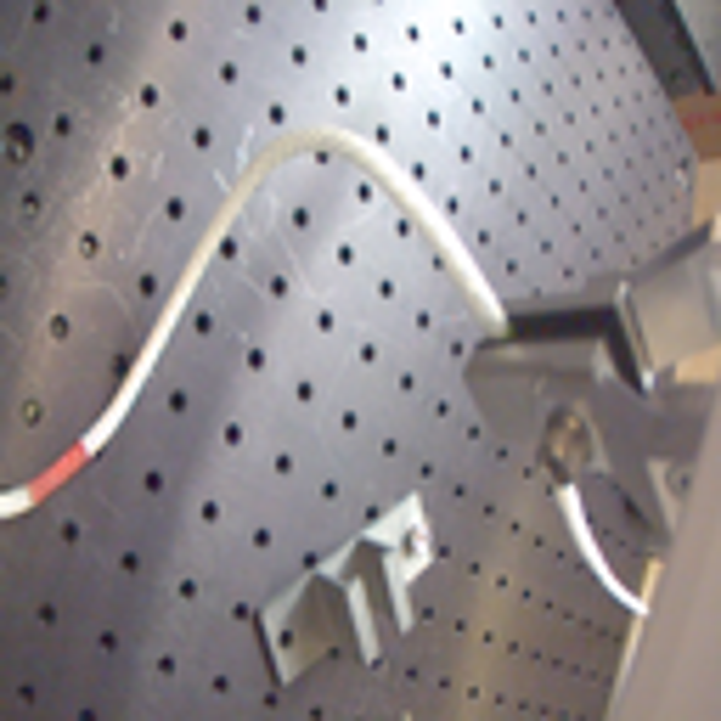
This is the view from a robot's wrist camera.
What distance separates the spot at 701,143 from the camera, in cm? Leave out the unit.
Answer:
92
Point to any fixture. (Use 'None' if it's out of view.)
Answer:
352,599
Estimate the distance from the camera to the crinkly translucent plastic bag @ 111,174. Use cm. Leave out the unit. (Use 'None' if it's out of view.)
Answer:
None
